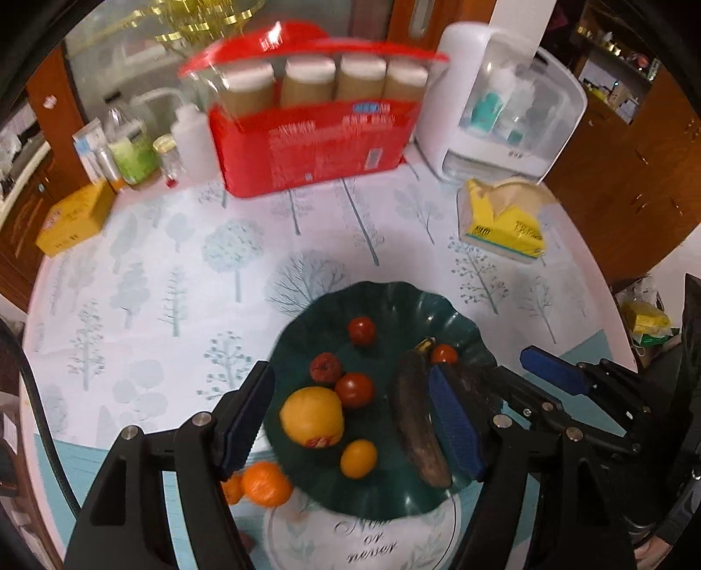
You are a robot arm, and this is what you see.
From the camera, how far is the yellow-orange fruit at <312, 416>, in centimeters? Somewhere near 19.5 cm.
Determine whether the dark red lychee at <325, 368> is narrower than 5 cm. Yes
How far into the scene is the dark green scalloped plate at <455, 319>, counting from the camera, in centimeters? Roughly 27.9 cm from the viewpoint.
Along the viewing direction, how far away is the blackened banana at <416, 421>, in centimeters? The camera is 21.3 cm from the blackened banana at <416, 421>.
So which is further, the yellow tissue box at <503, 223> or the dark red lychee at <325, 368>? I think the yellow tissue box.
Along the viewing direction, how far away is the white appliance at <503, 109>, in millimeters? About 328 mm from the camera.
